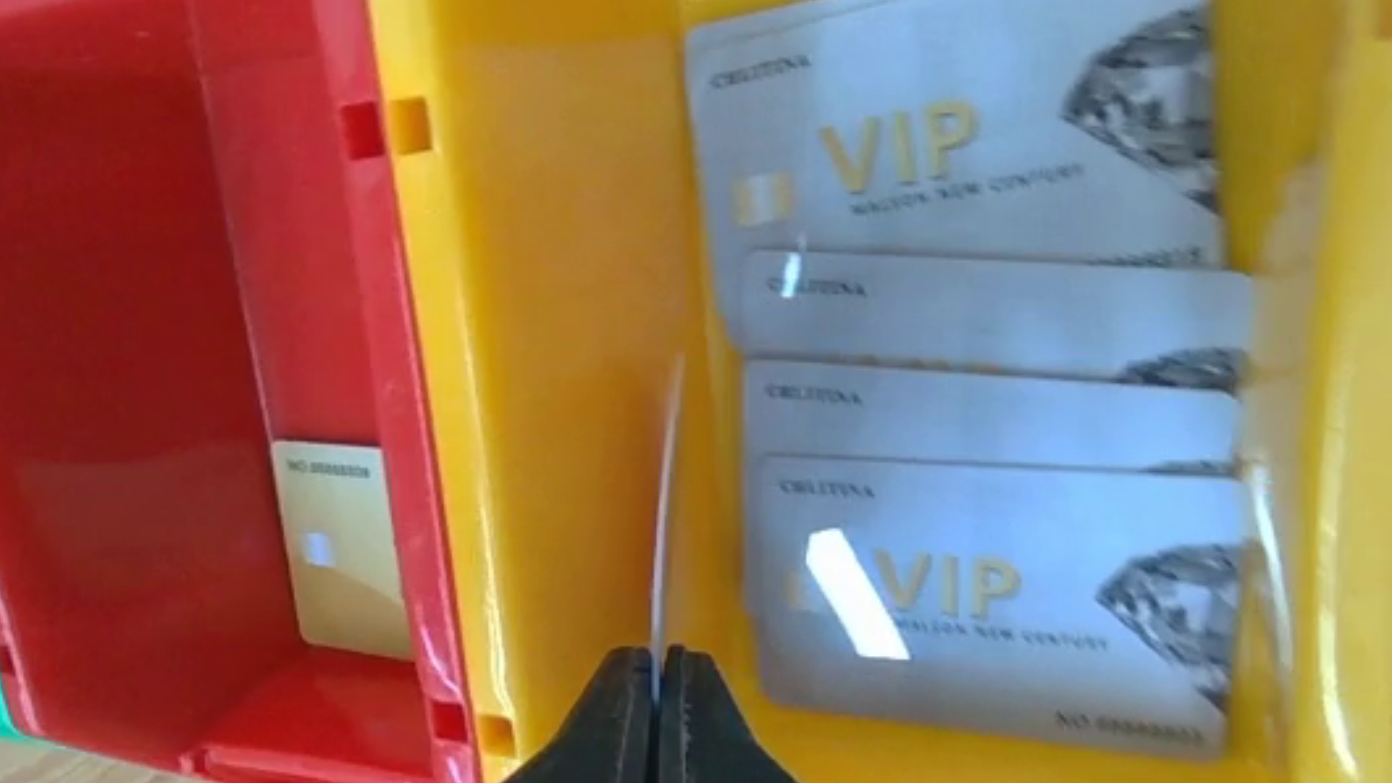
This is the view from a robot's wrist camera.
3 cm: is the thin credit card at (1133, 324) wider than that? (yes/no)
No.
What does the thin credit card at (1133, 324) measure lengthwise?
About 8.6 cm, I think.
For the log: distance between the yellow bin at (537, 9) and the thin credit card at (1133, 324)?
roughly 10.6 cm
